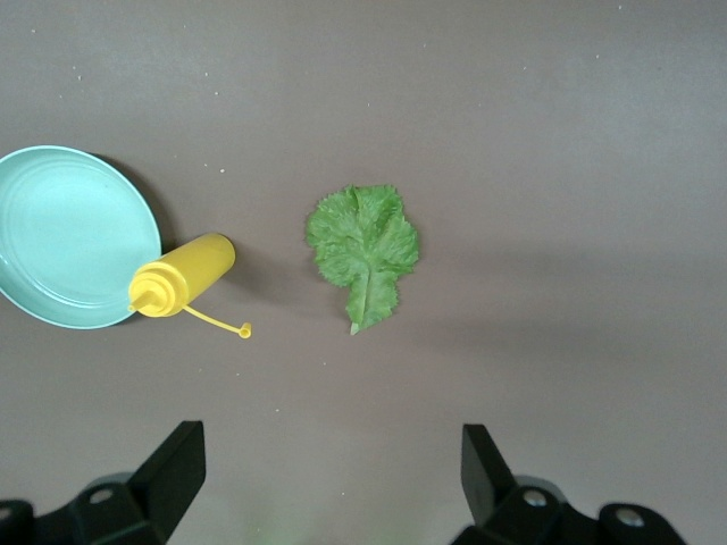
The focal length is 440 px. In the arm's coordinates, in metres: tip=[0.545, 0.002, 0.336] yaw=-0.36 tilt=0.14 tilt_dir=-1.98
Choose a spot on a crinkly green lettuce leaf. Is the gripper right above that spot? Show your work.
Crinkly green lettuce leaf: at (359, 233)
Spot straight below the gripper: (354, 253)
Error right in the picture ≈ 0.006 m
Error up in the picture ≈ 0.021 m
Picture right, in the arm's axes = (cos(yaw), sin(yaw)) = (cos(-0.36), sin(-0.36)) = (0.936, -0.352)
Picture up, in the arm's axes = (-sin(yaw), cos(yaw)) = (0.352, 0.936)
Move = error right × picture right + error up × picture up = 0.006 × (0.936, -0.352) + 0.021 × (0.352, 0.936) = (0.013, 0.018) m
Target = tip + move = (0.545, 0.002) + (0.013, 0.018) = (0.558, 0.020) m
Distance to move = √(0.013² + 0.018²) = 0.022 m
Lined up (within 0.02 m)? 0.022 ≥ 0.02, so no
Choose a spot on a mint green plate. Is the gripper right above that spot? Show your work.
Mint green plate: at (80, 232)
Spot straight below the gripper: (354, 253)
Error right in the picture ≈ -0.301 m
Error up in the picture ≈ 0.027 m
Picture right, in the arm's axes = (cos(yaw), sin(yaw)) = (cos(-0.36), sin(-0.36)) = (0.936, -0.352)
Picture up, in the arm's axes = (-sin(yaw), cos(yaw)) = (0.352, 0.936)
Move = error right × picture right + error up × picture up = -0.301 × (0.936, -0.352) + 0.027 × (0.352, 0.936) = (-0.272, 0.131) m
Target = tip + move = (0.545, 0.002) + (-0.272, 0.131) = (0.273, 0.133) m
Distance to move = √((-0.272)² + 0.131²) = 0.302 m
Lined up (within 0.02 m)? 0.302 ≥ 0.02, so no
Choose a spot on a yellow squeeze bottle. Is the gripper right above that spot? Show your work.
Yellow squeeze bottle: at (165, 284)
Spot straight below the gripper: (354, 253)
Error right in the picture ≈ -0.148 m
Error up in the picture ≈ 0.005 m, ignoring height (the point only appears below the landing spot because of the viewpoint)
Picture right, in the arm's axes = (cos(yaw), sin(yaw)) = (cos(-0.36), sin(-0.36)) = (0.936, -0.352)
Picture up, in the arm's axes = (-sin(yaw), cos(yaw)) = (0.352, 0.936)
Move = error right × picture right + error up × picture up = -0.148 × (0.936, -0.352) + 0.005 × (0.352, 0.936) = (-0.137, 0.057) m
Target = tip + move = (0.545, 0.002) + (-0.137, 0.057) = (0.408, 0.059) m
Distance to move = √((-0.137)² + 0.057²) = 0.148 m
Lined up (within 0.02 m)? 0.148 ≥ 0.02, so no
